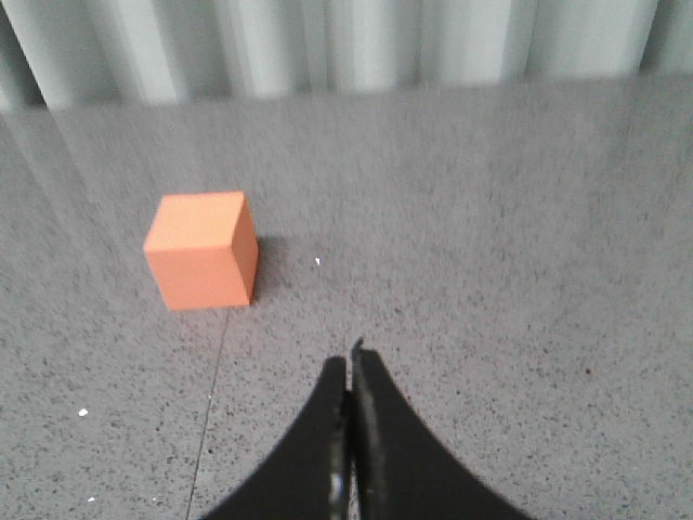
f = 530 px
how far is the orange cube in front of gripper along the direction its pointing
(in millimetres)

237

With respect to the gripper, is the orange cube located on the left or on the right?

left

